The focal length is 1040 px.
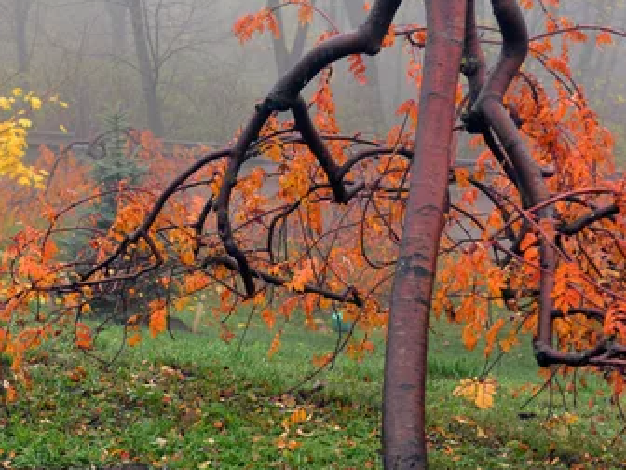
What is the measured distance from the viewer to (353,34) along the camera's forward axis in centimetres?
425

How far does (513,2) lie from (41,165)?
19.4 metres

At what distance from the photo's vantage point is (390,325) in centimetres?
349

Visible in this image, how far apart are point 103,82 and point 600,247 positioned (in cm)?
2824

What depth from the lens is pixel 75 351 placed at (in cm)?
725

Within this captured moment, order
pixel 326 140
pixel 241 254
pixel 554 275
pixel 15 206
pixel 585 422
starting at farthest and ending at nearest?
pixel 15 206, pixel 585 422, pixel 326 140, pixel 241 254, pixel 554 275

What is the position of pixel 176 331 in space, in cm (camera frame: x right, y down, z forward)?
(-163, 114, 1236)

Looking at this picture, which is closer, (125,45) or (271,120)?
(271,120)

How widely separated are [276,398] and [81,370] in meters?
1.24

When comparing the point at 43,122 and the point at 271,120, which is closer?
the point at 271,120

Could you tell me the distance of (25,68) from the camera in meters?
30.3

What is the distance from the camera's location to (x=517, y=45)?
13.3 ft

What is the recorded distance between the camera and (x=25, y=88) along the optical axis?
3119 centimetres

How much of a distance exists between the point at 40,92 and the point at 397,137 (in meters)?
27.3

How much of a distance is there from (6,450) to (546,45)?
3423mm

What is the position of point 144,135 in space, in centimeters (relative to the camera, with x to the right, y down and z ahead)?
(-318, -188, 1960)

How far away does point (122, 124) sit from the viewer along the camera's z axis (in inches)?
545

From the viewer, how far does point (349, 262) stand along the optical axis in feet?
18.5

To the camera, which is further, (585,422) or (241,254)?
(585,422)

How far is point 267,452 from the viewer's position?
5.39 m

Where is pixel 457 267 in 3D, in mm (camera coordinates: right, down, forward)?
(513, 116, 3734)

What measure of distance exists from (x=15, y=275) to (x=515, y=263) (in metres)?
2.41

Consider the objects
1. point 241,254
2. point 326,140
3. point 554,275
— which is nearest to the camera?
point 554,275
